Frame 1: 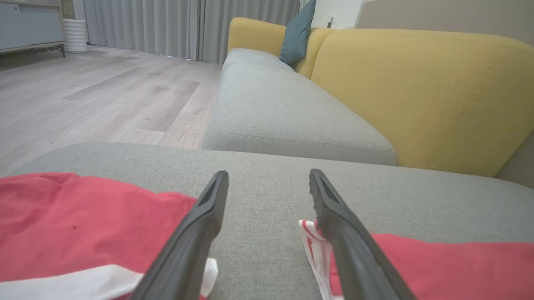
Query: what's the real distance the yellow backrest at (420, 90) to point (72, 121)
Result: 1524mm
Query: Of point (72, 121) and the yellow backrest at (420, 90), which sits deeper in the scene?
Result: point (72, 121)
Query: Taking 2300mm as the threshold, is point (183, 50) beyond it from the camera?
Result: yes
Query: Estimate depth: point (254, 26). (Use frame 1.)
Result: 2419mm
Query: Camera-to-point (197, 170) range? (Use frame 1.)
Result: 292mm
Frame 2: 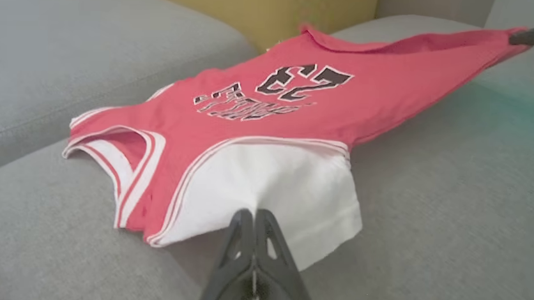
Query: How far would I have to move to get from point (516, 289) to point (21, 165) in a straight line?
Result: 437mm
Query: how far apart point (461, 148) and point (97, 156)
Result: 339mm
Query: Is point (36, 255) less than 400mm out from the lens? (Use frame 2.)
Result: yes
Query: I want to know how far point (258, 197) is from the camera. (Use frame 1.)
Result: 251mm
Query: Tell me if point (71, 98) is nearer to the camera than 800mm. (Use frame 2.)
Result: yes
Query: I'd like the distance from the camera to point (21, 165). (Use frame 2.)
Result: 302mm
